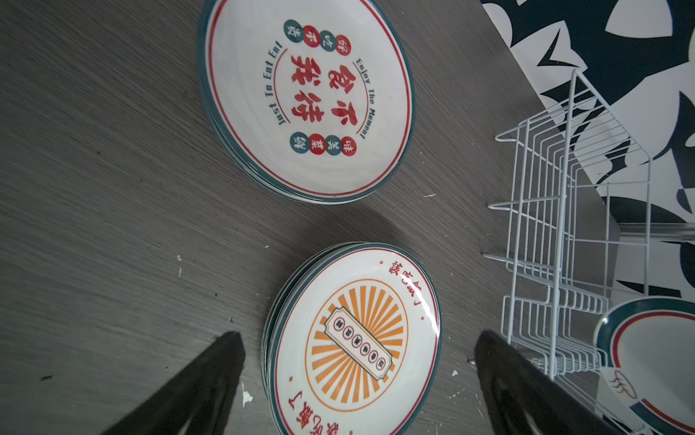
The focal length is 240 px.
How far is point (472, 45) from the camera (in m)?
0.40
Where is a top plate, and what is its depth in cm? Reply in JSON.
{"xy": [302, 70], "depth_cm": 22.0}
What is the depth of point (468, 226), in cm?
37.3
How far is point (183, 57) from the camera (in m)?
0.20
